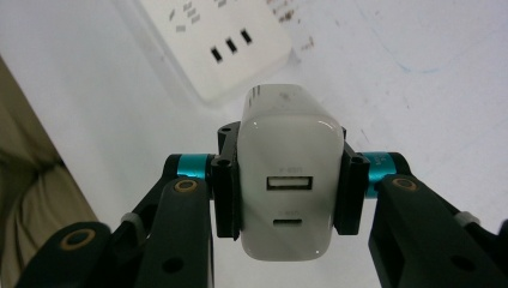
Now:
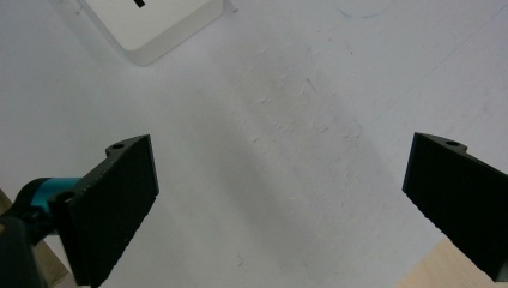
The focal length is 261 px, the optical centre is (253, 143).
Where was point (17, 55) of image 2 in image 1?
[112, 94]
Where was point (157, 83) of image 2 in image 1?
[224, 125]
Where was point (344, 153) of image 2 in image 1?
hidden
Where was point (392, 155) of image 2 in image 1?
hidden
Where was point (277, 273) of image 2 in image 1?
out of view
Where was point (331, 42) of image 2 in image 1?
[388, 95]
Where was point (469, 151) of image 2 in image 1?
out of view
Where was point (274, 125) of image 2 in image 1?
hidden
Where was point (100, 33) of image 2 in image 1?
[179, 77]
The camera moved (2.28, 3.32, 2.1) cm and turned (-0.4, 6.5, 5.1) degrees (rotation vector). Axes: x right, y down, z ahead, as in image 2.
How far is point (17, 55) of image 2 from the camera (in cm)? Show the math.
Same point in image 1: (112, 94)
Lens distortion: small
Corrected for the turn = (112, 94) rotated by (0.4, -6.5, -5.1) degrees = (67, 104)
Disparity in x = 67 − 17 = 50 px
Pixels from centre = 67 − 253 = -186 px
Depth = (focal length × move right − pixels from centre × move ahead) / disparity = (261 × 2.28 − (-186) × 2.1) / 50 = (595.08 − (-390.6)) / 50 = 985.68 / 50 = 19.7 cm
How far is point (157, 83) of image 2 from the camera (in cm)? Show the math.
Same point in image 1: (224, 125)
Lens distortion: small
Corrected for the turn = (224, 125) rotated by (0.4, -6.5, -5.1) degrees = (192, 127)
Disparity in y = 127 − 83 = 44 px
Pixels from centre = 127 − 143 = -16 px
Depth = (focal length × move down − pixels from centre × move ahead) / disparity = (261 × 3.32 − (-16) × 2.1) / 44 = (866.52 − (-33.6)) / 44 = 900.12 / 44 = 20.5 cm
